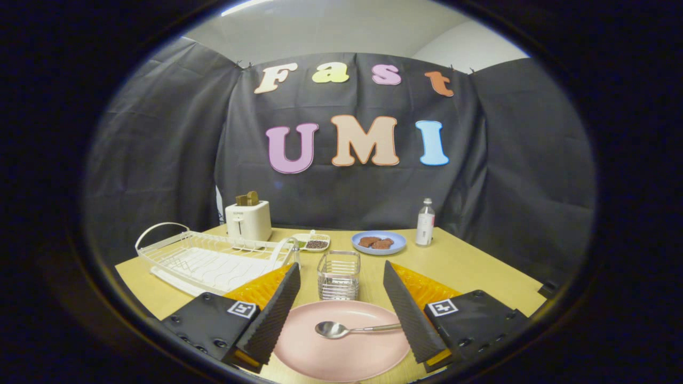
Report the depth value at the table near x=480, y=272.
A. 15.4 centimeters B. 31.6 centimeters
B
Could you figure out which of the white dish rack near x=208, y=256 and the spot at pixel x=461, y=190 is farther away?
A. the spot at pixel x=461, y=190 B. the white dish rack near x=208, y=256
A
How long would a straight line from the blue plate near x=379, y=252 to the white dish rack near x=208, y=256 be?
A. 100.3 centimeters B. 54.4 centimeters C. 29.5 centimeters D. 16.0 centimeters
B
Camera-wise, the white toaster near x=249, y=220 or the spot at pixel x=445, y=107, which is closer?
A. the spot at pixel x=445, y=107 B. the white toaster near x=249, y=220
B
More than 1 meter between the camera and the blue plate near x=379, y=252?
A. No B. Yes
A
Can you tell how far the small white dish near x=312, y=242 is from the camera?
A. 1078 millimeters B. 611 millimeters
B
